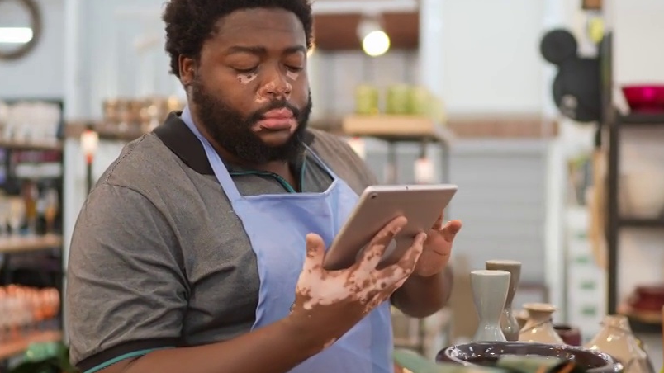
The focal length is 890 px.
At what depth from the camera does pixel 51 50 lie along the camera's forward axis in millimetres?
11869

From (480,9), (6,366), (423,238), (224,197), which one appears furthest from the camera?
(480,9)

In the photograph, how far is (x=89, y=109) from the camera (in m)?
10.4

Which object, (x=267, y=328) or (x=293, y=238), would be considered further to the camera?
(x=293, y=238)

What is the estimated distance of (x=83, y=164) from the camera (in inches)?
405

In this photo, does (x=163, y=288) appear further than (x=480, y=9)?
No

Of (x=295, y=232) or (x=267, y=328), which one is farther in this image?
(x=295, y=232)

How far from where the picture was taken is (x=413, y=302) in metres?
2.02

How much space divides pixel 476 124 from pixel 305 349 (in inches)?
335

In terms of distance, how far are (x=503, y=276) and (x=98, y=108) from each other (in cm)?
942

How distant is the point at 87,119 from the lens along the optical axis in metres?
10.3

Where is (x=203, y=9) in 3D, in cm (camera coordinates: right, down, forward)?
(-26, -35, 176)

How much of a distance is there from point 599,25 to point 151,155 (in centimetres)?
397

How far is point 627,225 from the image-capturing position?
12.9ft

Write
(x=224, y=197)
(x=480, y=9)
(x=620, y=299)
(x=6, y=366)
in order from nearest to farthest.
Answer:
1. (x=224, y=197)
2. (x=620, y=299)
3. (x=6, y=366)
4. (x=480, y=9)

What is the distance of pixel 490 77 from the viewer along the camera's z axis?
9830 mm

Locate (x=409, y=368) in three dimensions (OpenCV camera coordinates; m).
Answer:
(0.09, 0.21, 1.02)

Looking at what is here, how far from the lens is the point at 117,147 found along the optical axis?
8442 millimetres

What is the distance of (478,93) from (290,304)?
8473 millimetres

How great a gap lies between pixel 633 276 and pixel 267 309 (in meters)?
2.97

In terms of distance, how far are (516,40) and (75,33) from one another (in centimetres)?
511

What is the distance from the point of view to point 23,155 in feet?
32.2

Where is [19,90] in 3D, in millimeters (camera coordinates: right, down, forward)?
(-4173, -1286, 11909)
